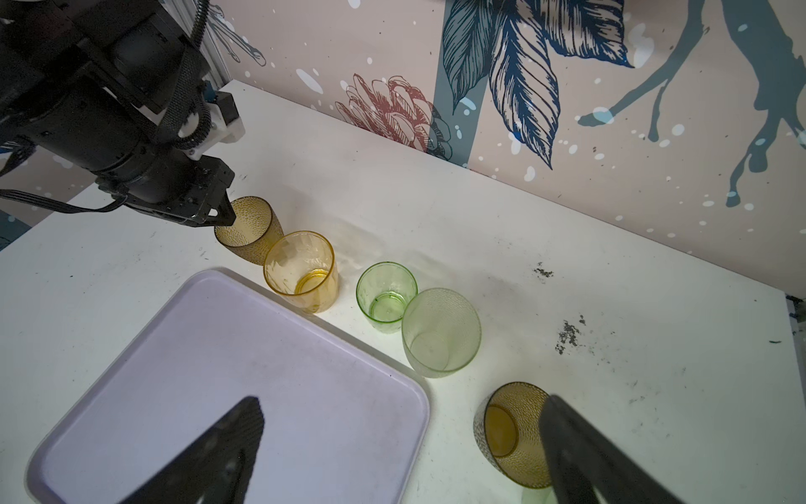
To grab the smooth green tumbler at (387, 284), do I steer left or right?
left
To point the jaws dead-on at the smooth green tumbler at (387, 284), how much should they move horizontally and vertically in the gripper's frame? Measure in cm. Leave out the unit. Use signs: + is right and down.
[-1.6, 13.7]
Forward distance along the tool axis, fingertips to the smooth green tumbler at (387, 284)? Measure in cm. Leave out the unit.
27.4
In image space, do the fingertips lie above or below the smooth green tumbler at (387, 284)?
below
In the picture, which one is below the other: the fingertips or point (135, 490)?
point (135, 490)
